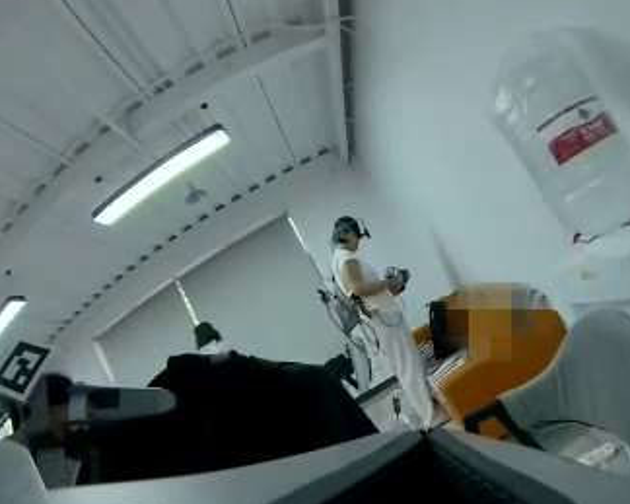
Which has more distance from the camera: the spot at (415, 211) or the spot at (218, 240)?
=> the spot at (218, 240)
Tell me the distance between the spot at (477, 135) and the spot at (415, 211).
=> 1.25 m
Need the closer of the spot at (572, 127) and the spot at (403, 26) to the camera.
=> the spot at (572, 127)
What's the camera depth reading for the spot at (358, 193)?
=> 3.56 m
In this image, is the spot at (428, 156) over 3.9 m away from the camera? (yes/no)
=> no
